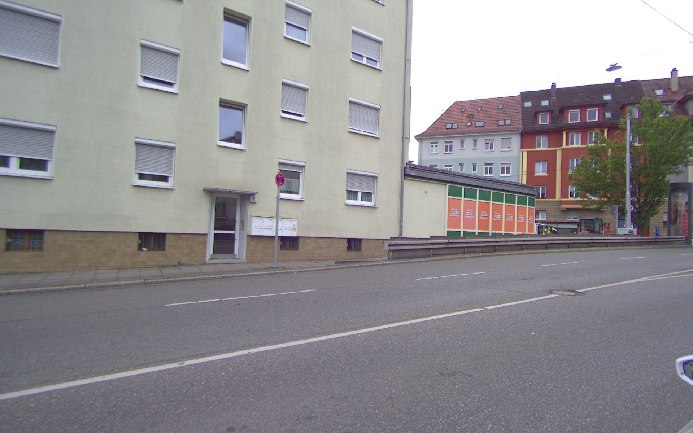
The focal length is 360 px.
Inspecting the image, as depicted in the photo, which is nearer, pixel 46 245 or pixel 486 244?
pixel 46 245

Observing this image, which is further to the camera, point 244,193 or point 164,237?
point 244,193

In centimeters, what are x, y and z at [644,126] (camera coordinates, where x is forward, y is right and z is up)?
(2586, 2147, 646)

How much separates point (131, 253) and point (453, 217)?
14128 millimetres

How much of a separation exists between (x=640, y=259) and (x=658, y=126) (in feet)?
65.3

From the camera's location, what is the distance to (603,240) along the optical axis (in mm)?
22363

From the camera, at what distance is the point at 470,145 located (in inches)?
2017

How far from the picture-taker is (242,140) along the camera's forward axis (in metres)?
12.5

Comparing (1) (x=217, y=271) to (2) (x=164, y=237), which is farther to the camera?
(2) (x=164, y=237)

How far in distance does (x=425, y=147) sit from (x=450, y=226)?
124 feet

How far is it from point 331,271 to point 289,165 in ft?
15.7

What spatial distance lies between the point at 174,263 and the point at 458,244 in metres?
11.3

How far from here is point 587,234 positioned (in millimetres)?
21261

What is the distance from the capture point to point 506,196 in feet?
67.8

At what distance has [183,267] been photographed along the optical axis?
1039 centimetres

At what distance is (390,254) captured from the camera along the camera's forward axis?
45.0 ft

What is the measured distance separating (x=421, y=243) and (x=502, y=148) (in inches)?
1618

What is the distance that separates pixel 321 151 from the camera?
553 inches

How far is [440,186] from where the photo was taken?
699 inches

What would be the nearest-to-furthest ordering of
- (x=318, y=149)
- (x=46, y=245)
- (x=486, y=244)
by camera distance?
(x=46, y=245) < (x=318, y=149) < (x=486, y=244)

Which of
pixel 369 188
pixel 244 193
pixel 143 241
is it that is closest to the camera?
pixel 143 241

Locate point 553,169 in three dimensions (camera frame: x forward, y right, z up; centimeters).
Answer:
(4731, 2727, 639)

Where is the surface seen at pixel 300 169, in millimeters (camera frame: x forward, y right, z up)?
(13717, -1883, 1835)
